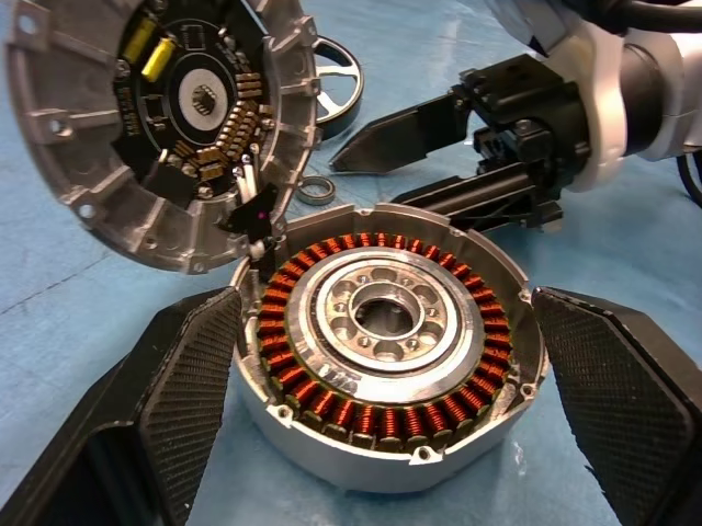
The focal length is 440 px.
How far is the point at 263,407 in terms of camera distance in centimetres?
10.1

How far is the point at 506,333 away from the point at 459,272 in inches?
1.00

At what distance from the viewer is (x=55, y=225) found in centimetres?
17.8

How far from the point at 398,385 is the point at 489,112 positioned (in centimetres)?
11.2

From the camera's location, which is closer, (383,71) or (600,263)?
(600,263)

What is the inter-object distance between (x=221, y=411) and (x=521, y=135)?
133 millimetres

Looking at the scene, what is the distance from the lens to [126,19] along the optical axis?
0.086 metres

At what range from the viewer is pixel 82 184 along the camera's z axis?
86 millimetres

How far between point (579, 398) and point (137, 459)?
0.078 metres

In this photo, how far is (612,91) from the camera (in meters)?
0.146

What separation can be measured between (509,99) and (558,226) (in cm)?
5.6

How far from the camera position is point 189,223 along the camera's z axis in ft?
0.364

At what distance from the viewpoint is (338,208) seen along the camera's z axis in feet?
0.498

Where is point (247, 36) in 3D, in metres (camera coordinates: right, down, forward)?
(-0.028, -0.062, 0.116)

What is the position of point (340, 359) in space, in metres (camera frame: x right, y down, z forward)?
(-0.003, 0.025, 0.116)

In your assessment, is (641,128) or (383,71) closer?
(641,128)

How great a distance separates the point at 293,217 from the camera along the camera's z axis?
7.74 inches

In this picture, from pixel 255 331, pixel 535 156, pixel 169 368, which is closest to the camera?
pixel 169 368

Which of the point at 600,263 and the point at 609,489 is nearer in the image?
the point at 609,489

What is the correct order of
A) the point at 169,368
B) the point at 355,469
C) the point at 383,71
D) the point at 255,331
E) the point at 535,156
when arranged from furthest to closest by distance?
1. the point at 383,71
2. the point at 535,156
3. the point at 255,331
4. the point at 355,469
5. the point at 169,368

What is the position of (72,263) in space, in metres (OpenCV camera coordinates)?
(-0.107, -0.001, 0.164)

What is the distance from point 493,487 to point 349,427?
0.050 metres

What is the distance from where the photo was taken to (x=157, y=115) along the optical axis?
3.95 inches
